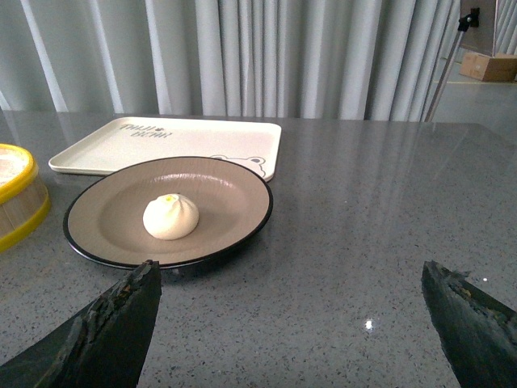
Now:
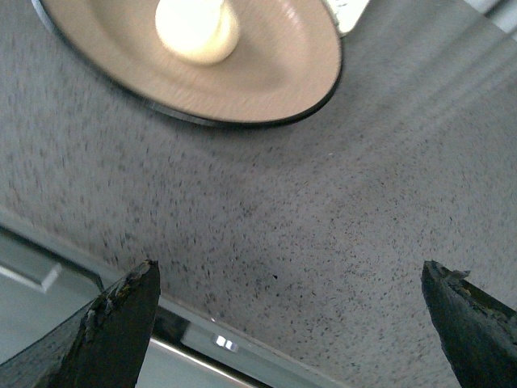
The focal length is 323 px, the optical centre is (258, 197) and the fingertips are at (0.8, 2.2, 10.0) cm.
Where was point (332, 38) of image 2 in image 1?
[258, 181]
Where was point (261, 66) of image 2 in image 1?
[220, 220]
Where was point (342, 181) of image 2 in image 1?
[316, 261]
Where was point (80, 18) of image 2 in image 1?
[94, 242]
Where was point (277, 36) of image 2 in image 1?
[224, 199]
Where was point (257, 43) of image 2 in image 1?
[213, 209]
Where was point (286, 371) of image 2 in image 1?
out of view
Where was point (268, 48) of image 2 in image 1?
[221, 208]
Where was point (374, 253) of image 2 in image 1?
[367, 297]
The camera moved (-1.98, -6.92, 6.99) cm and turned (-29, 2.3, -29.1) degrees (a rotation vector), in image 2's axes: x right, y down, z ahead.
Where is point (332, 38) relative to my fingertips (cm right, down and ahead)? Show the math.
Same point in image 1: (258, 181)
Lens distortion: small
Without the rotation = (258, 181) rotated by (29, -2.3, 29.1) degrees = (300, 4)
Shift in y = 4 - 38 = -34 px
Pixels from centre = 4 - 197 = -193 px
Depth = (focal length * move down - pixels from centre * move ahead) / shift = (323 * (-6.92) - (-193) * 6.99) / (-34) = (-2235.16 - (-1349.07)) / (-34) = -886.09 / (-34) = 26.1 cm
Right of the camera ≈ 6.0 cm
Down from the camera ≈ -13.1 cm
Offset = (right, down, depth) - fingertips = (6.0, -13.1, 26.1) - (0.8, 2.2, 10.0) = (5.2, -15.3, 16.1) cm
If I closed now, would that point be between the fingertips? no
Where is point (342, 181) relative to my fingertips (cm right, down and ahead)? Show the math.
Same point in image 1: (316, 261)
Lens distortion: small
Without the rotation = (316, 261) rotated by (29, -2.3, 29.1) degrees = (307, 118)
Shift in y = 118 - 181 = -63 px
Pixels from centre = 118 - 197 = -79 px
Depth = (focal length * move down - pixels from centre * move ahead) / shift = (323 * (-6.92) - (-79) * 6.99) / (-63) = (-2235.16 - (-552.21)) / (-63) = -1682.95 / (-63) = 26.7 cm
Right of the camera = (x - centre x) * depth / focal length = (342 - 258) * 26.7 / 323 = 6.9 cm
Down from the camera = (y - centre y) * depth / focal length = (181 - 197) * 26.7 / 323 = -1.3 cm
Offset = (right, down, depth) - fingertips = (6.9, -1.3, 26.7) - (0.8, 2.2, 10.0) = (6.1, -3.5, 16.7) cm
If I closed now, would that point be between the fingertips? no
